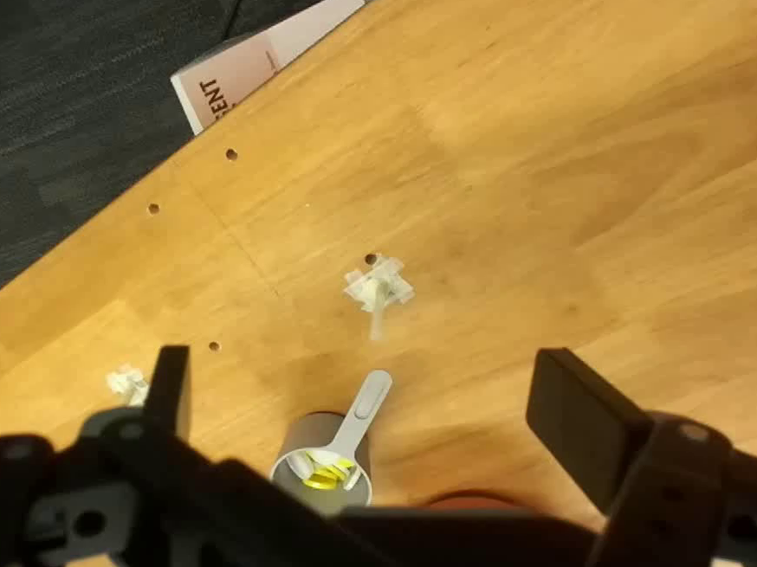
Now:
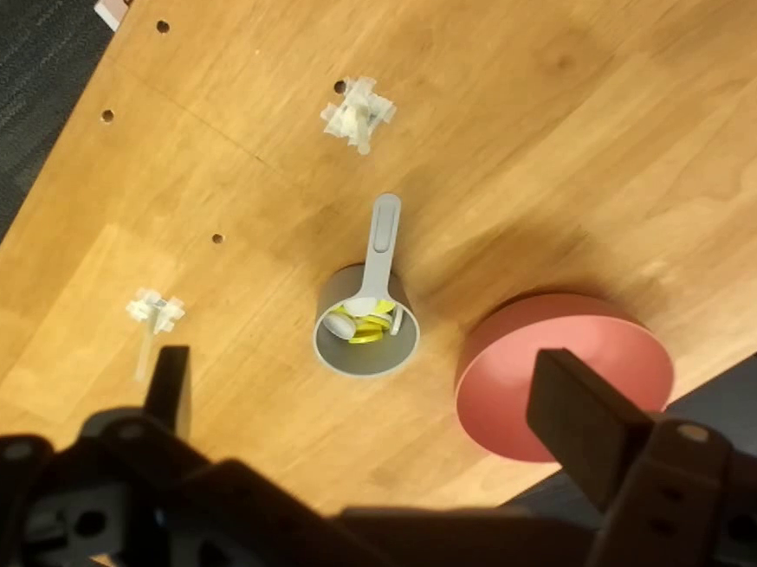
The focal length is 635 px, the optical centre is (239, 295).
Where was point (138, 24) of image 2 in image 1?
[210, 144]
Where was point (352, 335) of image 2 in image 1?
[309, 476]
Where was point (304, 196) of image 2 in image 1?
[306, 338]
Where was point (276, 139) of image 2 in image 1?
[298, 282]
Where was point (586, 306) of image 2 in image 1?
hidden
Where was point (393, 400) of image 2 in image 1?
hidden
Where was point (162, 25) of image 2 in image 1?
[231, 153]
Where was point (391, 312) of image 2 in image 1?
[349, 469]
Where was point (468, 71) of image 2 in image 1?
[487, 286]
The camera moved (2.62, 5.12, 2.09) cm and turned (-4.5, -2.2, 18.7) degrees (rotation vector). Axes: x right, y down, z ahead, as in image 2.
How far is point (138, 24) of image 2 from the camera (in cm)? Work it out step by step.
Match in image 1: (210, 144)
Lens distortion: small
With the camera's turn undone = (210, 144) rotated by (4.5, 2.2, -18.7) degrees = (178, 105)
Disparity in y = 105 - 24 = 81 px
Pixels from centre = 105 - 295 = -190 px
Depth = (focal length * move down - pixels from centre * move ahead) / disparity = (635 * 5.12 - (-190) * 2.09) / 81 = (3251.2 - (-397.1)) / 81 = 3648.3 / 81 = 45.0 cm
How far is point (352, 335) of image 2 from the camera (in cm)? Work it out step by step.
Match in image 1: (309, 476)
Lens distortion: small
With the camera's turn undone = (309, 476) rotated by (4.5, 2.2, -18.7) degrees = (378, 390)
Disparity in y = 390 - 335 = 55 px
Pixels from centre = 390 - 295 = 95 px
Depth = (focal length * move down - pixels from centre * move ahead) / disparity = (635 * 5.12 - 95 * 2.09) / 55 = (3251.2 - 198.55) / 55 = 3052.65 / 55 = 55.5 cm
